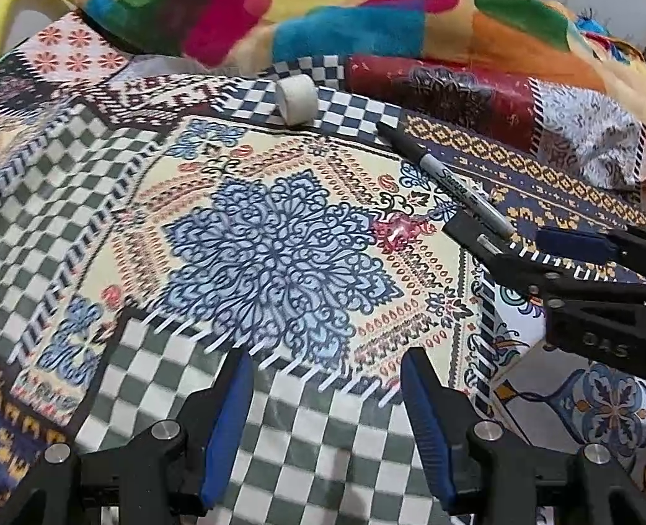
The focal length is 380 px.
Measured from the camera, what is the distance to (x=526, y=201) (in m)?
0.266

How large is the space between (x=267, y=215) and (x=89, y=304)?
120mm

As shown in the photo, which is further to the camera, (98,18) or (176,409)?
(98,18)

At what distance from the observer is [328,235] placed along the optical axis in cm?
22.6

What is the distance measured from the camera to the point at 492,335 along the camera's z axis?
200 millimetres

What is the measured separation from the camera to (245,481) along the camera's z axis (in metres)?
0.147

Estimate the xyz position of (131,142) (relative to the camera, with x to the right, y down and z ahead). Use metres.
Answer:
(-0.151, -0.094, 0.262)

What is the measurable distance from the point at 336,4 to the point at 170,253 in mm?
410

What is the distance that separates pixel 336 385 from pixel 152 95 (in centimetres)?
30.0

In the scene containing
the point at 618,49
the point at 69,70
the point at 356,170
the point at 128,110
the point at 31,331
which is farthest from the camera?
the point at 618,49

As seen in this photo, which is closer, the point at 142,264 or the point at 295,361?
the point at 295,361

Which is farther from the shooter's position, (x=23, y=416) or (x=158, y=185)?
(x=158, y=185)

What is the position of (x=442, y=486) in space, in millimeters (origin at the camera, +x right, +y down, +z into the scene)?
(25, 48, 68)

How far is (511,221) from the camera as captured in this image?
0.252 m

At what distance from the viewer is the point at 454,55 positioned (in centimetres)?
35.5

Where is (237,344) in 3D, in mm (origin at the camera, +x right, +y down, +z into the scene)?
(-42, 40, 182)

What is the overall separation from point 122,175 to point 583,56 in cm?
54.3

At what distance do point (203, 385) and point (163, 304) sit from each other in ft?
0.164

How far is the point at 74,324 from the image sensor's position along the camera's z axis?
0.178 meters

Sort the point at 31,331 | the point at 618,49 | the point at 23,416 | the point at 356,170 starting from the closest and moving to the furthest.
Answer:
the point at 23,416, the point at 31,331, the point at 356,170, the point at 618,49

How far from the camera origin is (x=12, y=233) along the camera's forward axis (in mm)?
201

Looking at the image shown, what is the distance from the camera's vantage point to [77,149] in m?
0.252

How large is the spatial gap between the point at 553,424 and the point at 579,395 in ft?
0.097
